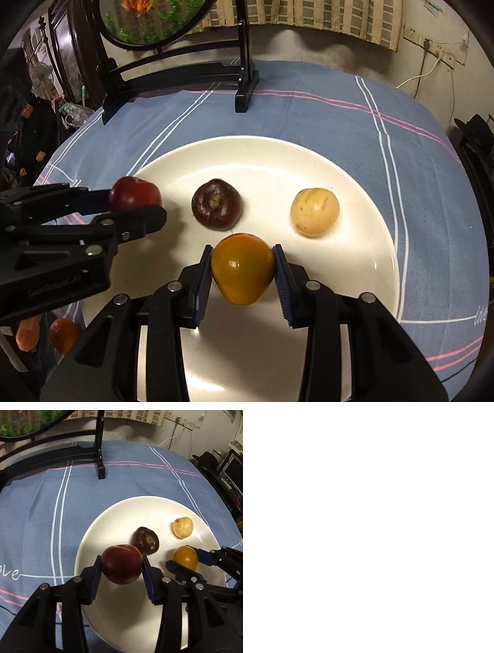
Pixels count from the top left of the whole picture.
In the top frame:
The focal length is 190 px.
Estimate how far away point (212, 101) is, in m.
0.305
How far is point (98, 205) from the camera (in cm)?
11.7
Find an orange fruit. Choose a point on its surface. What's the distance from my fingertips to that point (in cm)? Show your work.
Where the fingertips would meet: pixel (246, 254), depth ≈ 12.9 cm
Orange fruit: pixel (243, 267), depth ≈ 9.5 cm
Ahead = object depth − fingertip depth = 9.5 − 12.9 = -3.4 cm
Right of the fingertips ≈ -0.2 cm
Down from the fingertips ≈ -0.3 cm
Total distance = √(ahead² + right² + down²) = √((-3.4)² + (-0.2)² + (-0.3)²) = 3.4 cm
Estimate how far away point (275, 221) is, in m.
0.160
